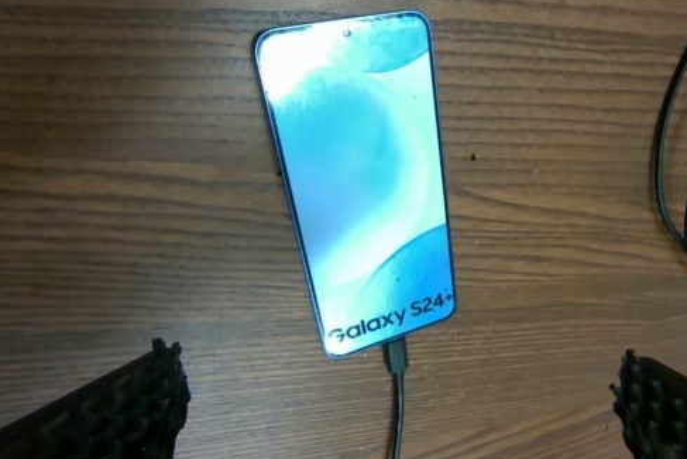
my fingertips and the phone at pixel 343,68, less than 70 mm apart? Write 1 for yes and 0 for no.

0

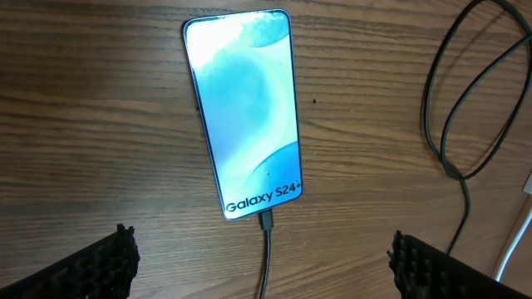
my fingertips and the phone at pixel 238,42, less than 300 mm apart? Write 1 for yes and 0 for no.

1

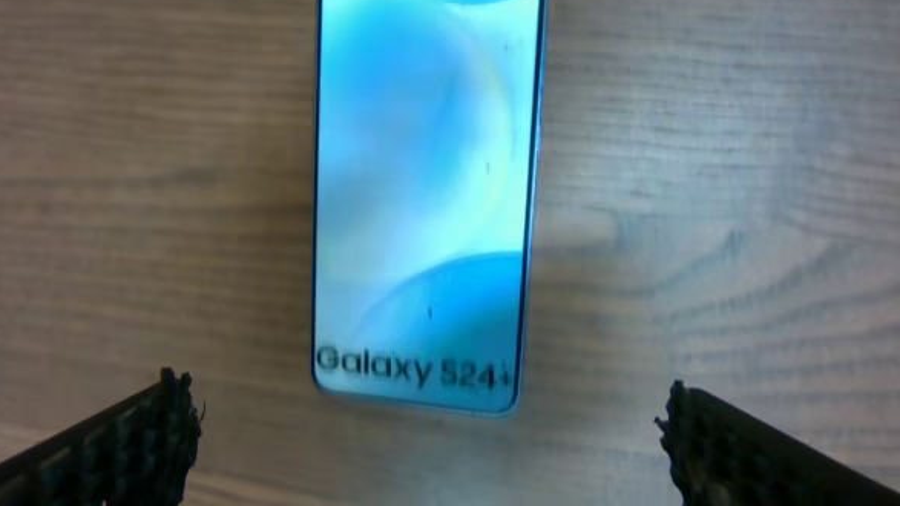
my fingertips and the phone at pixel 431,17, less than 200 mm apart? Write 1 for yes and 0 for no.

1

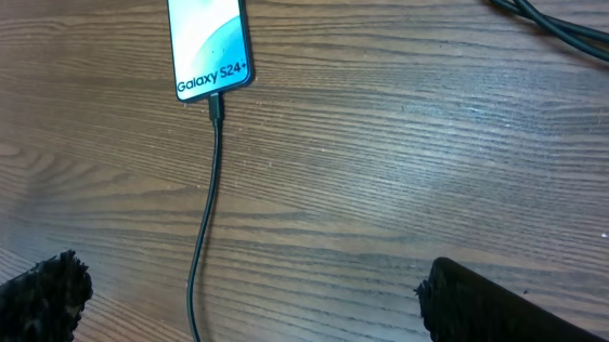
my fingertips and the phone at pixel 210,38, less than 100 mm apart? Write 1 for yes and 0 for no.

0

